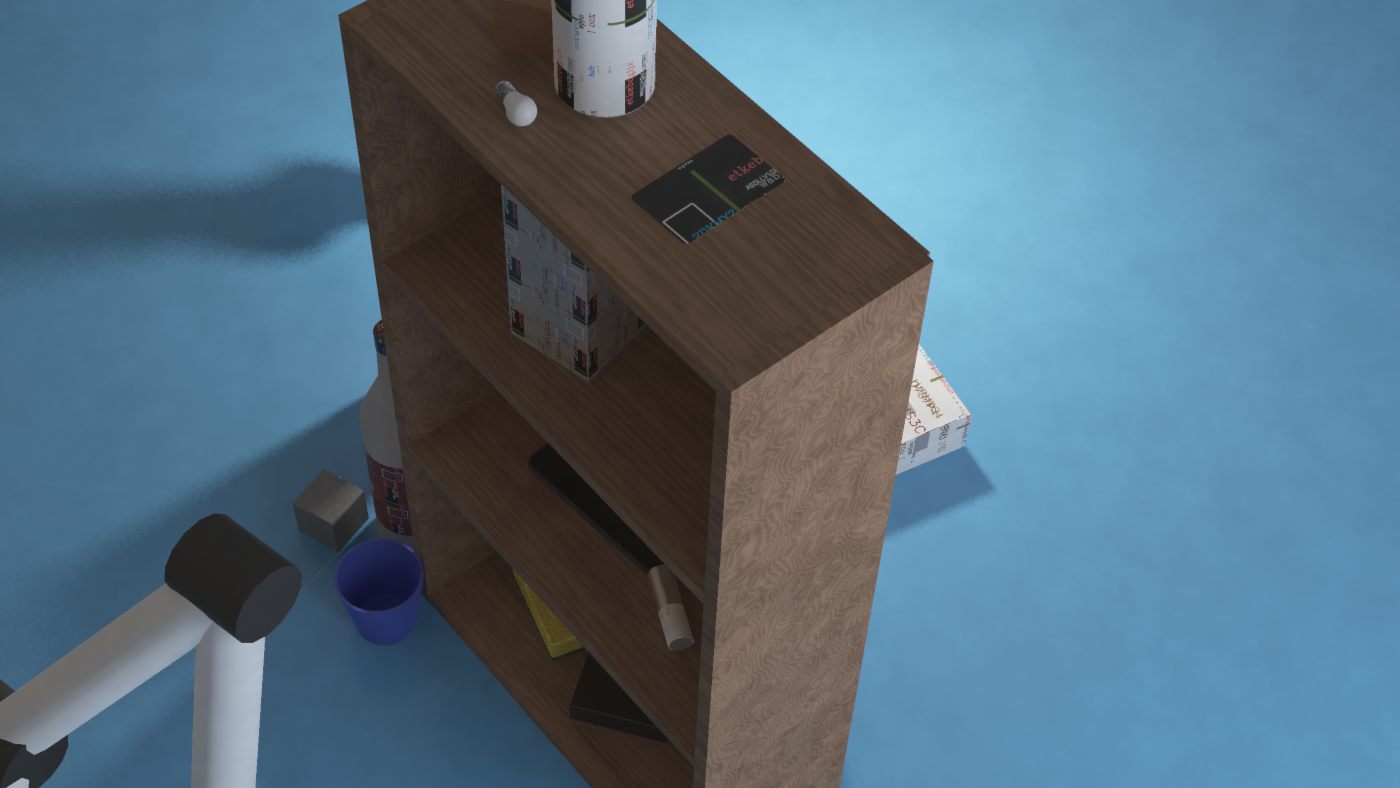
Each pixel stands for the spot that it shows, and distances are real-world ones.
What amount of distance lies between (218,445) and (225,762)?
0.650 metres

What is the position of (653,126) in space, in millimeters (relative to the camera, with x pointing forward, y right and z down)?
(1362, -30, -173)

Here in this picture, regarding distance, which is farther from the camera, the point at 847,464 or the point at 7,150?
the point at 7,150

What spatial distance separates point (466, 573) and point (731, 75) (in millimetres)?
743

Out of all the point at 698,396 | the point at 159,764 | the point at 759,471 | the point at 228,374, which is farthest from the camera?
the point at 228,374

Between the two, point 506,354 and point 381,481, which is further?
point 381,481

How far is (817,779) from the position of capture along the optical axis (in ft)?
5.917

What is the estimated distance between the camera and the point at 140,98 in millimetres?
2387

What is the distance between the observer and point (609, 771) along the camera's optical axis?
1875mm

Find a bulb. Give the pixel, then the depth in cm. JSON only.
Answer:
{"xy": [516, 104], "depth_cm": 134.4}

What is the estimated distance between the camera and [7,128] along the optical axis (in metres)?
2.352

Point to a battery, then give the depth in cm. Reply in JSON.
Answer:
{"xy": [670, 608], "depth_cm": 167.6}

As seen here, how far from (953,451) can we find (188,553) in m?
0.944

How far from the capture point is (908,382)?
139.1cm

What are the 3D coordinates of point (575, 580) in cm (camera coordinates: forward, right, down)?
(171.4, -10.2, 15.2)

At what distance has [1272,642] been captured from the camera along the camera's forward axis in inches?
78.44

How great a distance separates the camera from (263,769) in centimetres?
188.1

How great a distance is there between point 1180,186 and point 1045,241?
18.2 centimetres

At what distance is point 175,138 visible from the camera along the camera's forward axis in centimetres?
235.0
